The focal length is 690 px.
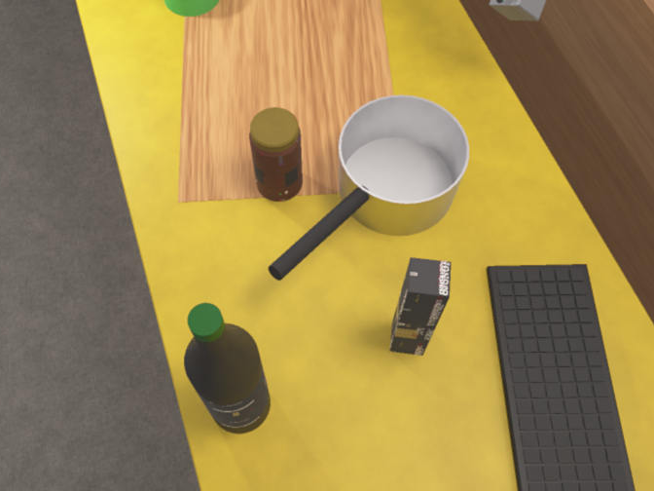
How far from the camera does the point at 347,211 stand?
860 mm

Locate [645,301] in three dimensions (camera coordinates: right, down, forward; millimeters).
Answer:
(549, 97, 1221)

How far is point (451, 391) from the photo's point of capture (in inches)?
34.00

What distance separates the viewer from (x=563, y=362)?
864 millimetres

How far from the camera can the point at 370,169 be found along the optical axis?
1.00 metres

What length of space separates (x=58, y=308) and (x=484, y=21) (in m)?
1.20

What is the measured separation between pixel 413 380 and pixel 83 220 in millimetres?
1214

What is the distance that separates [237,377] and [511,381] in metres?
0.37

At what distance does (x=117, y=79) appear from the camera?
1.08 m

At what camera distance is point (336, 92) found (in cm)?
106.7

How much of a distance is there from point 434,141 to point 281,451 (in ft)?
1.57

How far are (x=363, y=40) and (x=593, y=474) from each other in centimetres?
71.1

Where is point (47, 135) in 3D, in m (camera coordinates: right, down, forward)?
(-0.793, -0.310, 1.910)

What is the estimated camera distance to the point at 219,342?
23.78 inches

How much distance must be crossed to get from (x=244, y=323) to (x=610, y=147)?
701 millimetres

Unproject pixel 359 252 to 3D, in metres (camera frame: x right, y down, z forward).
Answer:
(0.044, 0.010, 0.946)

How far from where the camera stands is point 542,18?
4.126ft

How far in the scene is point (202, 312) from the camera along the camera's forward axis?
0.58 metres
